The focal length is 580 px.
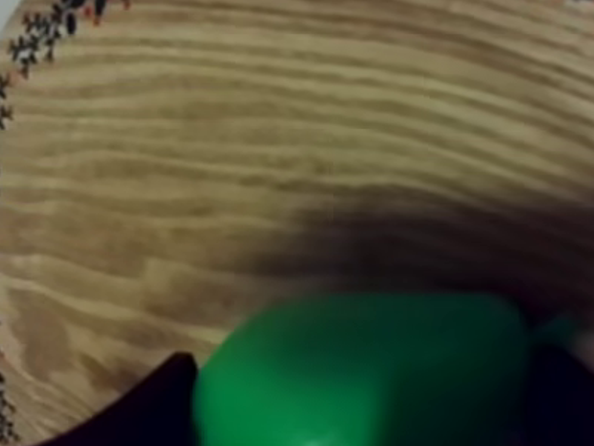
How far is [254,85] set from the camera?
16.8cm

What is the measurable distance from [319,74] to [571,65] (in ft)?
0.228

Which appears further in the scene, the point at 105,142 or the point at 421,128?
the point at 105,142

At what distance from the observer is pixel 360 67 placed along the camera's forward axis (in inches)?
6.07

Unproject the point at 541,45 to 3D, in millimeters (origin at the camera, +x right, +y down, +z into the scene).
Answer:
(62, -46, 132)

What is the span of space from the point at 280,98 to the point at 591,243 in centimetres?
9.6

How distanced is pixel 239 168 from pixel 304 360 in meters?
0.089

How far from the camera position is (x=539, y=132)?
0.137 meters

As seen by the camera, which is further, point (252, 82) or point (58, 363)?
point (58, 363)

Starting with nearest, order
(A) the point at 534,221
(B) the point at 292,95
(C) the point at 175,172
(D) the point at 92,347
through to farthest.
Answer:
(A) the point at 534,221 < (B) the point at 292,95 < (C) the point at 175,172 < (D) the point at 92,347

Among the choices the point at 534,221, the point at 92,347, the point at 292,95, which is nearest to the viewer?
the point at 534,221

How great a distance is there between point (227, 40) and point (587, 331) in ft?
0.441

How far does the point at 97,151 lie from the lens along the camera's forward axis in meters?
0.195

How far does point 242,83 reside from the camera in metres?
0.169

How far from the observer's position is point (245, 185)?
17.5 cm

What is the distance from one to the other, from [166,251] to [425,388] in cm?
11.9

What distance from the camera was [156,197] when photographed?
0.189 meters

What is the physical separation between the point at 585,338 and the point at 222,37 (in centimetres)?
13.8

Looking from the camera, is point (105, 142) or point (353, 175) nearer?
point (353, 175)

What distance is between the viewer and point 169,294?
0.194m

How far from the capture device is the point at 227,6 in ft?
0.544

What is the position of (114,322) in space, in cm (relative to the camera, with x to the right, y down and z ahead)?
(-6.9, 3.7, 20.5)

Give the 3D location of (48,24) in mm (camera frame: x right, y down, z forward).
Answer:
(-96, -74, 194)
